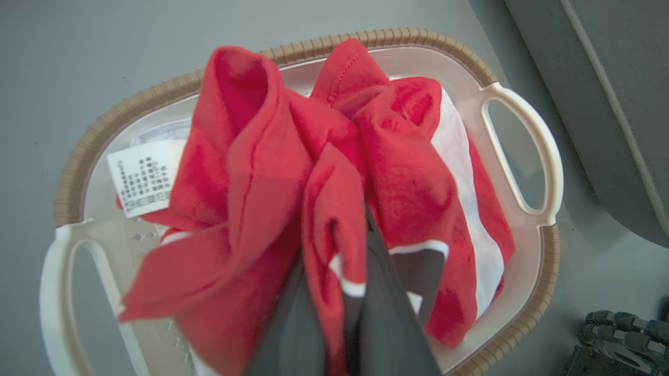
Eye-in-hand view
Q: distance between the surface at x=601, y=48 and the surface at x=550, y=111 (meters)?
0.141
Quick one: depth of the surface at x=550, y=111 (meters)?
0.401
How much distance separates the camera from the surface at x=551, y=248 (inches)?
7.4
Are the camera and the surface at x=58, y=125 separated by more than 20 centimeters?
yes
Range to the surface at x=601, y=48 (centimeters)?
27.4
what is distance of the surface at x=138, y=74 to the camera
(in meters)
0.285
